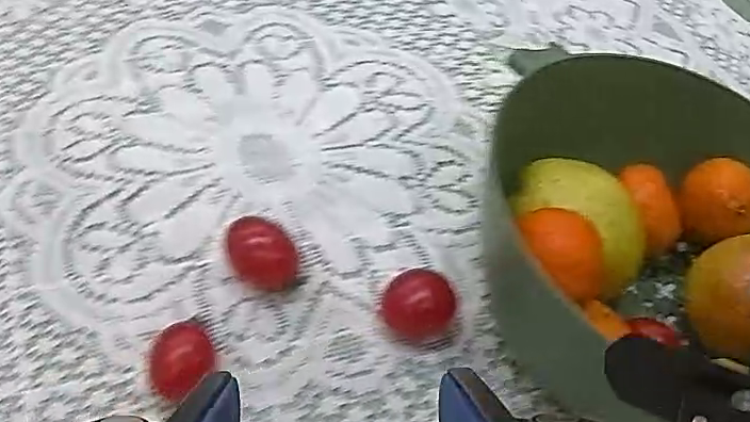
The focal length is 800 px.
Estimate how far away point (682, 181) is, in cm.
39.1
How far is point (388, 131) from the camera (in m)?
0.427
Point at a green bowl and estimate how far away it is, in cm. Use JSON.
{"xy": [608, 110], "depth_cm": 37.5}
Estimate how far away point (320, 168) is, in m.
0.398
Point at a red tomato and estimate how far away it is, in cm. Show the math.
Location: (259, 249)
Edges: (243, 217), (280, 290)
Apparent span = √((280 − 243)² + (290 − 217)²) = 82 px
Physical span ≈ 3.4 cm
Distance from the camera = focal length × physical span ÷ apparent span = 800 × 3.4 ÷ 82 = 33.2 cm
